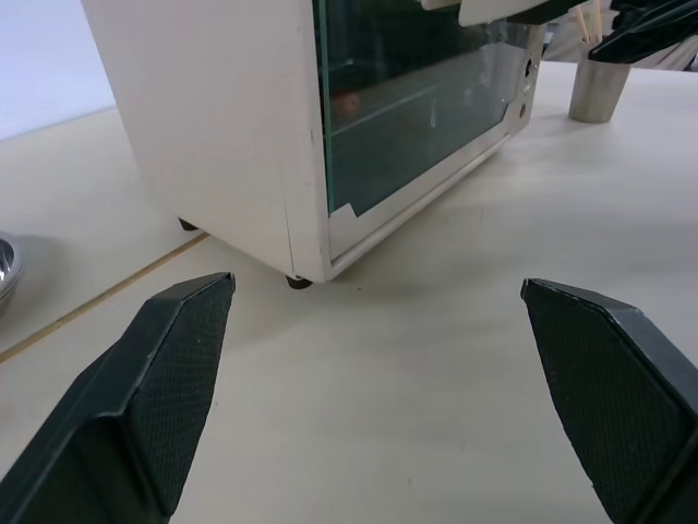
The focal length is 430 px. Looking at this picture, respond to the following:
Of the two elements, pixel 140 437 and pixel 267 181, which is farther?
pixel 267 181

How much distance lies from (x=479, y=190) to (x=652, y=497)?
0.313 meters

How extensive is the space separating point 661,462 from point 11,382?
27.1cm

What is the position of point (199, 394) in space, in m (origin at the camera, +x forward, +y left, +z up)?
(0.079, 0.028, -0.024)

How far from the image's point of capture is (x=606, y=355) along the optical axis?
0.072 m

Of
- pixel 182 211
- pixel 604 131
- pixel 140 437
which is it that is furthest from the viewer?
pixel 604 131

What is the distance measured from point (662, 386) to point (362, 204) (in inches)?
7.14

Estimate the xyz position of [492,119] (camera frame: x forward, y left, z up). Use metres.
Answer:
(0.346, -0.115, 0.116)

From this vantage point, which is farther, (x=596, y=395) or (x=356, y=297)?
(x=356, y=297)

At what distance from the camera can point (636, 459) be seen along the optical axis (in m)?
0.064

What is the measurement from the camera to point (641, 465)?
6.3cm

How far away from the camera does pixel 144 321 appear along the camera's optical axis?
0.070m

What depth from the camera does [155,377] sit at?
0.206 ft

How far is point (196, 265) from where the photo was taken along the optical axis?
28.5 centimetres

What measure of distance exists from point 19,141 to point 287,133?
20.16 inches

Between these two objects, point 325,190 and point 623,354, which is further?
point 325,190

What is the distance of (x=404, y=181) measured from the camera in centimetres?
26.1

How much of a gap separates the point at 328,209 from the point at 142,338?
148 millimetres

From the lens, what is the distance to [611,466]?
0.227ft

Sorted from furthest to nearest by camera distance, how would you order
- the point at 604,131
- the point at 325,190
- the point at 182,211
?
the point at 604,131 → the point at 182,211 → the point at 325,190

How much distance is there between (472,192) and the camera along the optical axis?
35.2cm

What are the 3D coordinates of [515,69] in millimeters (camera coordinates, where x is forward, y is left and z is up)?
(349, -136, 159)

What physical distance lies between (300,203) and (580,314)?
0.146 meters
